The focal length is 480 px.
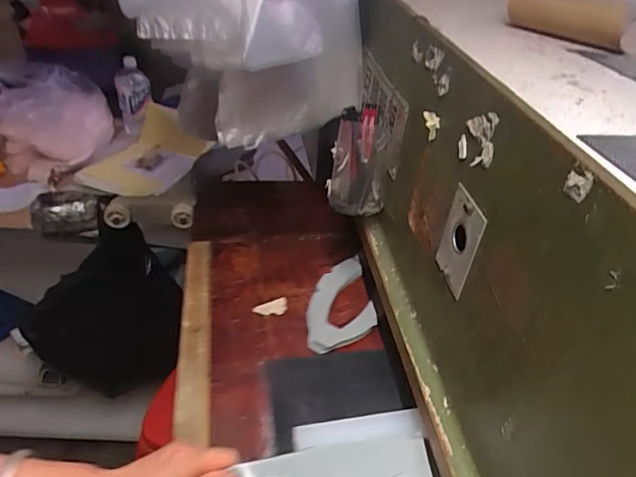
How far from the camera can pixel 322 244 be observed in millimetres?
791

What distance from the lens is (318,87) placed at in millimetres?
639

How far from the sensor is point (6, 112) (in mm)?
1118

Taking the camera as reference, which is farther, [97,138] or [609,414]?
[97,138]

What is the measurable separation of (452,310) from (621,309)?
218 mm

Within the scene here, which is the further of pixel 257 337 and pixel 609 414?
pixel 257 337

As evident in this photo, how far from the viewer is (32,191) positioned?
1.108 meters

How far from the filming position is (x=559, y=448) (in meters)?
0.309

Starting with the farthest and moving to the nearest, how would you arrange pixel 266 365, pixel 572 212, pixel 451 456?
pixel 266 365
pixel 451 456
pixel 572 212

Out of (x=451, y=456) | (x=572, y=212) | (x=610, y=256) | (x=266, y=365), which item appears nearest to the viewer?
(x=610, y=256)

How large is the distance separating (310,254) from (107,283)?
1.405 feet

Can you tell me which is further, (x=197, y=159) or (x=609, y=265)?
(x=197, y=159)

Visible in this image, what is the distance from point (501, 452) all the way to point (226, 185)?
2.267ft

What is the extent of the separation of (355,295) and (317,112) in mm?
264

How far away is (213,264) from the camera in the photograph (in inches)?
27.55

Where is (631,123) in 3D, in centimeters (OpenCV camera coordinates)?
(23.4, -8.6, 34.3)

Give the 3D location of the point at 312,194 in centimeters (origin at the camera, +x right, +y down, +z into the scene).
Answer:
(-0.8, -7.8, 85.4)

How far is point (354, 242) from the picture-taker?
2.522 ft

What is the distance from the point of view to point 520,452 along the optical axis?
34.8 centimetres

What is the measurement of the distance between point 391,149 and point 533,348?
1.113 ft

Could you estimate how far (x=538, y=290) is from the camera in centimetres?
32.1

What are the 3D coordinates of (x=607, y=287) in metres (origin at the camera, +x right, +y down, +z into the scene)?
(0.158, 0.027, 0.253)

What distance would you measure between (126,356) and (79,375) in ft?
0.509
